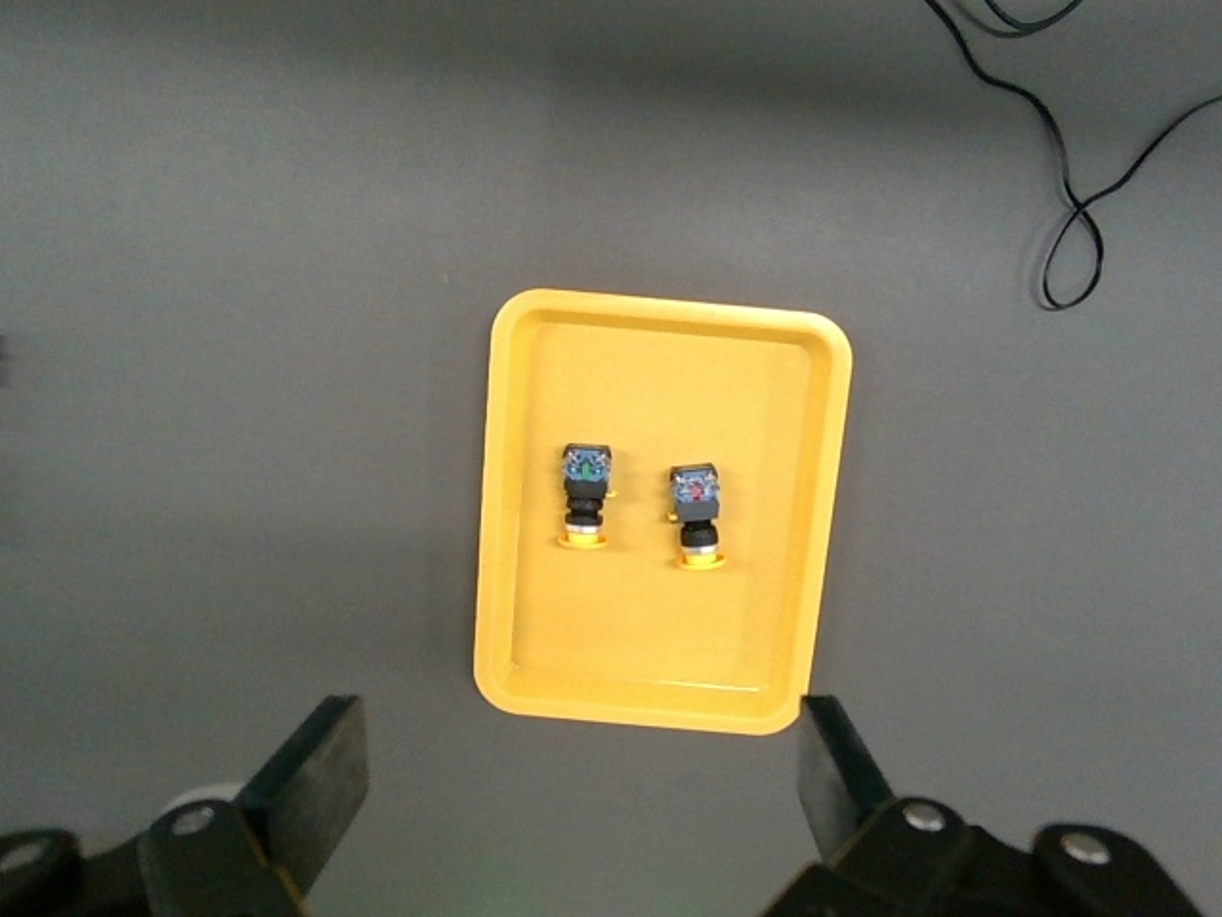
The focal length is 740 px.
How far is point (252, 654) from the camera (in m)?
0.621
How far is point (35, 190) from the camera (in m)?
0.565
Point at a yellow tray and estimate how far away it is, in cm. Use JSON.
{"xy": [613, 635], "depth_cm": 60.8}
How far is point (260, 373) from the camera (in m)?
0.583
